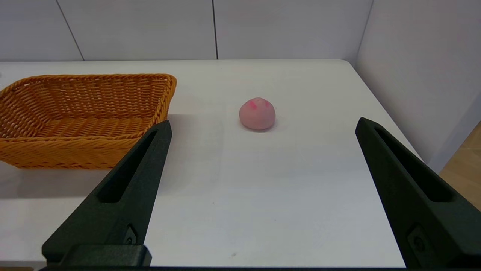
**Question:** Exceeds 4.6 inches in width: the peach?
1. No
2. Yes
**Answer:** 1

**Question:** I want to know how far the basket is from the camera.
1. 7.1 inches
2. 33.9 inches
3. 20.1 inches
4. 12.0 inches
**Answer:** 4

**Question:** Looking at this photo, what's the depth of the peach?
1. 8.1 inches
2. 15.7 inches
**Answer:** 2

